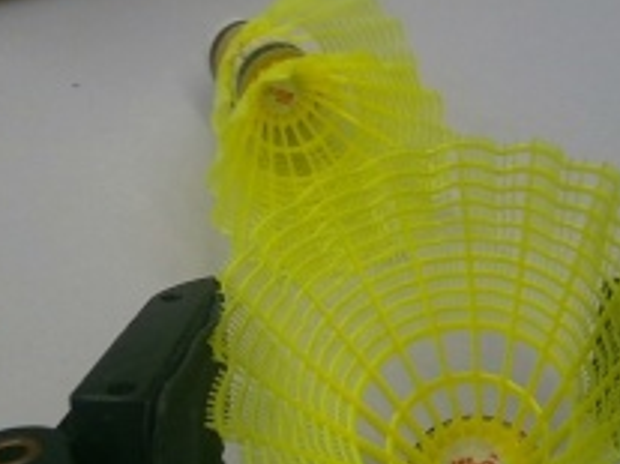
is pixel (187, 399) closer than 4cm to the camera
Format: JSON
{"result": false}
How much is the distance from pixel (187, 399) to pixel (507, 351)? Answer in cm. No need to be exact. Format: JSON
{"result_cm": 9}
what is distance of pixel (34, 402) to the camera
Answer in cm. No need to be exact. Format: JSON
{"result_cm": 16}
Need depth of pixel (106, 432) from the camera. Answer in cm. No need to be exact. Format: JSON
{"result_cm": 7}
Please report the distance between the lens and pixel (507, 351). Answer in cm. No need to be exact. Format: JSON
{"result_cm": 15}
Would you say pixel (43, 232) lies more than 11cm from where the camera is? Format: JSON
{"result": true}
